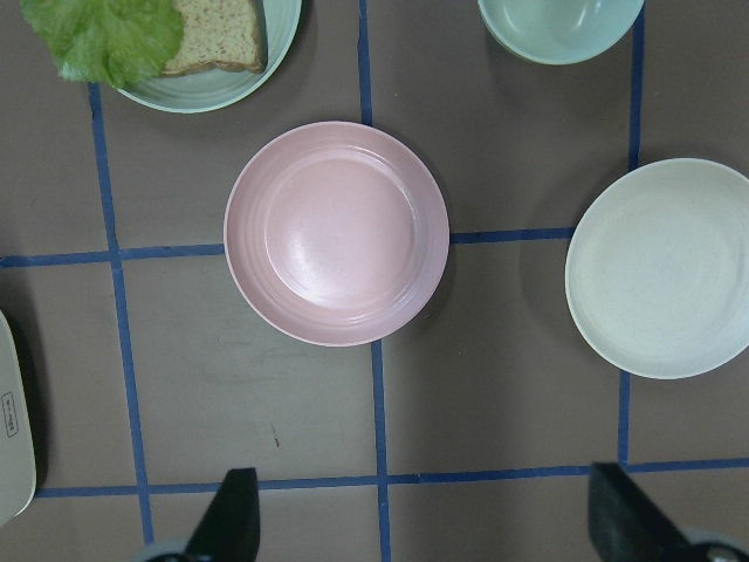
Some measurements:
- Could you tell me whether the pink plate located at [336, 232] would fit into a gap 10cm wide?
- No
